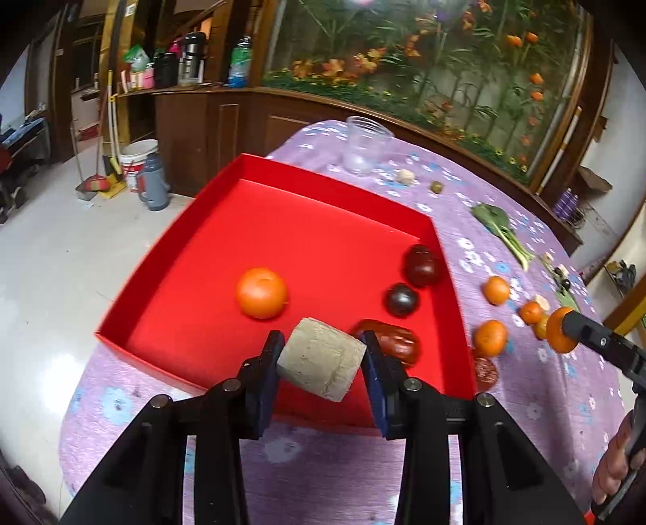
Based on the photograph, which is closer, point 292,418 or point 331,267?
point 292,418

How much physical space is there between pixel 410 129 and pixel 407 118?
0.093 meters

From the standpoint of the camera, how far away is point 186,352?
0.435 ft

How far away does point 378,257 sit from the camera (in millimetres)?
244

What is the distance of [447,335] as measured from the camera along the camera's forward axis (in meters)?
0.184

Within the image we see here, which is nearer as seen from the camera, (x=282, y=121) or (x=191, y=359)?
(x=191, y=359)

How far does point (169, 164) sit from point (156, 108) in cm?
40.1

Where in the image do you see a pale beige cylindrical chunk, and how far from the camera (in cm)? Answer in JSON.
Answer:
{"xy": [321, 364], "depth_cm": 9.1}

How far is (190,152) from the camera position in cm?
121.2

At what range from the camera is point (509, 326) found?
228 millimetres

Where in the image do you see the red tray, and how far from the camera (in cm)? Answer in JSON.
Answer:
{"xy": [169, 250], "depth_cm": 15.7}

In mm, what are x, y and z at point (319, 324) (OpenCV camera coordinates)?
(-1, 22, 103)

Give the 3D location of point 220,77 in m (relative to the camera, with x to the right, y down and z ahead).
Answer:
(-0.583, -1.108, 1.002)

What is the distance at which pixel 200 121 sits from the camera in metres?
1.067

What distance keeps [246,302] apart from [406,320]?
0.432 feet

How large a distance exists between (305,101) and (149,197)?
108.8 cm

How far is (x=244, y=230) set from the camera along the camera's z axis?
8.41 inches

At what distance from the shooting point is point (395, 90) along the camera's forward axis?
102.6 cm

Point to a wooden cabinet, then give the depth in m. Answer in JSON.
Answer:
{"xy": [210, 121], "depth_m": 1.083}

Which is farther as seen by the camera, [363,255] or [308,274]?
[363,255]

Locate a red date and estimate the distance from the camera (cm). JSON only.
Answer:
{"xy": [394, 340], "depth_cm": 15.1}

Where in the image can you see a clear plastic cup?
[364,145]
